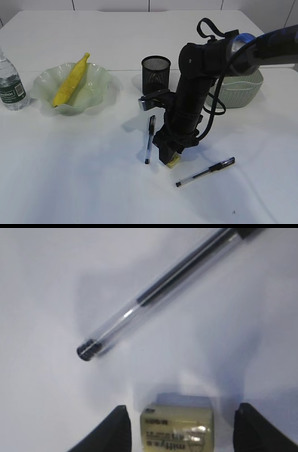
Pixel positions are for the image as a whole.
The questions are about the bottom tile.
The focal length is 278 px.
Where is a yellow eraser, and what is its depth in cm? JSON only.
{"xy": [179, 433], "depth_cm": 12.1}
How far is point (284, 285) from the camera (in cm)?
10.5
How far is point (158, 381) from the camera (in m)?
0.129
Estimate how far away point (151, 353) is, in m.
0.126
